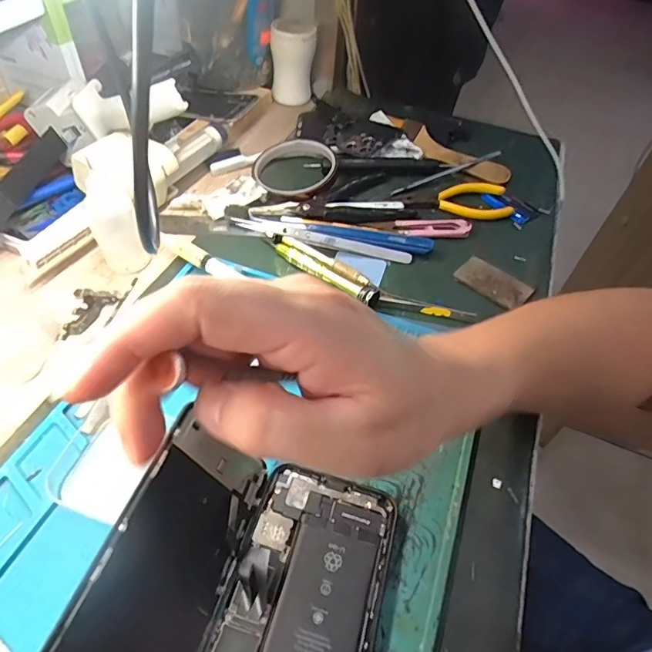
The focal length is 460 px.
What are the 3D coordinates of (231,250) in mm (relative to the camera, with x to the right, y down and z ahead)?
(-84, -67, 408)

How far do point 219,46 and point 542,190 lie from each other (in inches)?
15.64

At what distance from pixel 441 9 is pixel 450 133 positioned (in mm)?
212

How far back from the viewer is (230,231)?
1.398 feet

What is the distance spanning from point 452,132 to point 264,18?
252mm

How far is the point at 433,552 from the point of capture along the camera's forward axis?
24.7cm

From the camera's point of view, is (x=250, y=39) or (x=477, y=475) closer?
(x=477, y=475)

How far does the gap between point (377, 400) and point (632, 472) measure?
3.930ft

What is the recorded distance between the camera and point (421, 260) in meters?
0.407

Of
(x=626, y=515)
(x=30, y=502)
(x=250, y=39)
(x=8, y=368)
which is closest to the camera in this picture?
(x=30, y=502)

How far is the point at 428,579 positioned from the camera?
0.239 m

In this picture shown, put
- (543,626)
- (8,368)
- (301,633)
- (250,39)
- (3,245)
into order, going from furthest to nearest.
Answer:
1. (250,39)
2. (543,626)
3. (3,245)
4. (8,368)
5. (301,633)

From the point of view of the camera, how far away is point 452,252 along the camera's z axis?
421mm

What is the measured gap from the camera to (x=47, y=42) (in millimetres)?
441

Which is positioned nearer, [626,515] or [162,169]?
[162,169]

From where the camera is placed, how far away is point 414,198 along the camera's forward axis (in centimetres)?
45.3

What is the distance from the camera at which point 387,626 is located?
225 mm

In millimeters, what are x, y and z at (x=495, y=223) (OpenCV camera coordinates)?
(163, -99, 443)

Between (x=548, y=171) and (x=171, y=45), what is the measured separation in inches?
19.95

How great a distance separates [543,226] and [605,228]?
0.817m

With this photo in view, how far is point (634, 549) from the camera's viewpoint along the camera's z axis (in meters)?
0.993

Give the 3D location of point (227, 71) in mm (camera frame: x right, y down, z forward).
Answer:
(-117, -303, 547)

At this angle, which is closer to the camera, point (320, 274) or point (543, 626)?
point (320, 274)
